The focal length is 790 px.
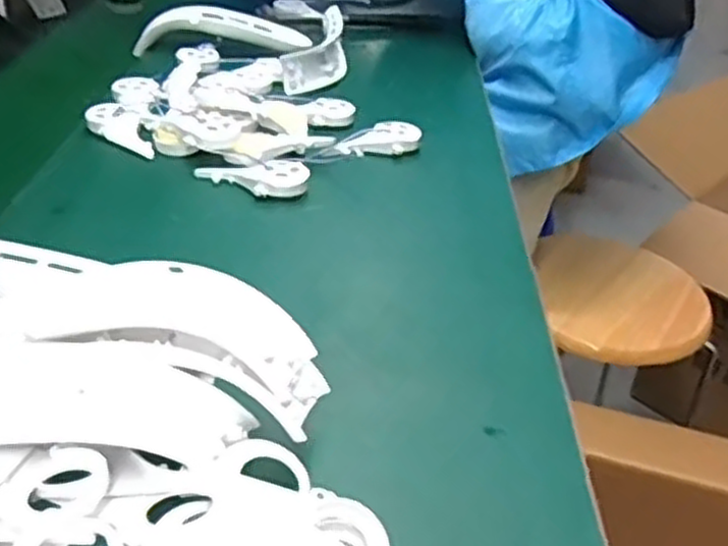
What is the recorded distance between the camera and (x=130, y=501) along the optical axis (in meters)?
0.351

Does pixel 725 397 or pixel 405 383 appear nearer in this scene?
pixel 405 383

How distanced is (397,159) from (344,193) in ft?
0.260

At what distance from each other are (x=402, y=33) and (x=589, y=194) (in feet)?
5.679

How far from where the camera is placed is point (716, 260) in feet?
4.051

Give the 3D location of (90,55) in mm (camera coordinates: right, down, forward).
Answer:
(-385, -306, 1127)

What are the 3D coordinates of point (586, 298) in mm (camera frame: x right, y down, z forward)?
(320, 37, 1117)

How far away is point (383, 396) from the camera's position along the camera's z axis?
1.459ft

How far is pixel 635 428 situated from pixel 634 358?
123 mm

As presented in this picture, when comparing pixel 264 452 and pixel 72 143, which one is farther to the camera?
pixel 72 143

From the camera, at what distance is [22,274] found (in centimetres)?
44.4

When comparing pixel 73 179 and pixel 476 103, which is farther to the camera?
pixel 476 103

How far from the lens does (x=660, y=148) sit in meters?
1.979

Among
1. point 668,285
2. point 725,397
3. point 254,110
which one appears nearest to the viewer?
point 254,110

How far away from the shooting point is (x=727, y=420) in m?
1.595

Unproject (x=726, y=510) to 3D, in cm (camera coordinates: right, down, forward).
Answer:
(37.7, 24.7, 80.2)

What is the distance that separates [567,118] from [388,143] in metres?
0.354

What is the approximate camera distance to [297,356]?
1.291 ft

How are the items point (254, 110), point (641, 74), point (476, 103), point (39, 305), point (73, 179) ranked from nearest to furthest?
point (39, 305) < point (73, 179) < point (254, 110) < point (476, 103) < point (641, 74)

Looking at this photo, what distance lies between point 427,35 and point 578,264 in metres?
0.424

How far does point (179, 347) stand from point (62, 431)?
2.50 inches

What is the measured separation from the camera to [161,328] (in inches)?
14.70

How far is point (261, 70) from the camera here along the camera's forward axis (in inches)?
33.27
